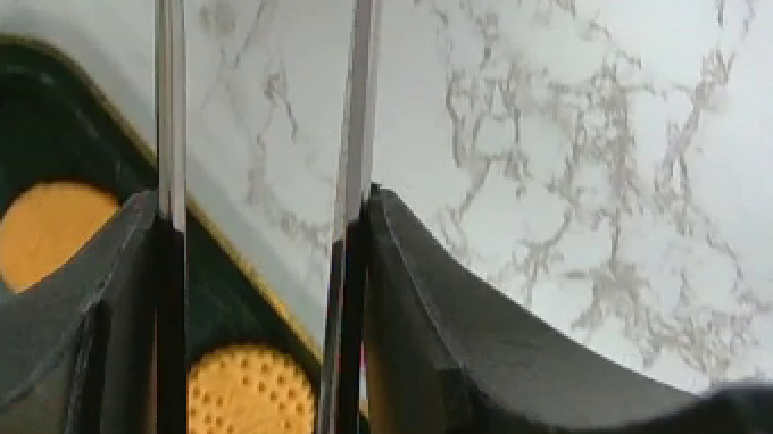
If one sentence says the orange cookie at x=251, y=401 is not left of centre and another says the orange cookie is not right of centre, which sentence is correct, the second or the first? The second.
Viewed in portrait after a clockwise quarter-turn, does the orange cookie lie toward the bottom or top? Top.
